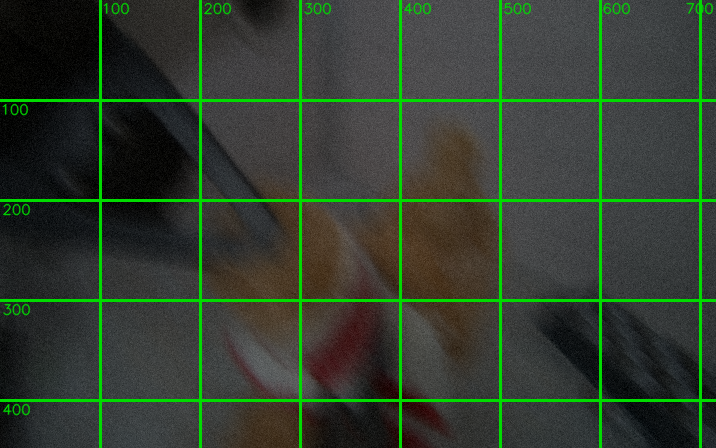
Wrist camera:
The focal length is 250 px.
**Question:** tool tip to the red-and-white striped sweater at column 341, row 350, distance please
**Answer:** Roughly 1.0 inches

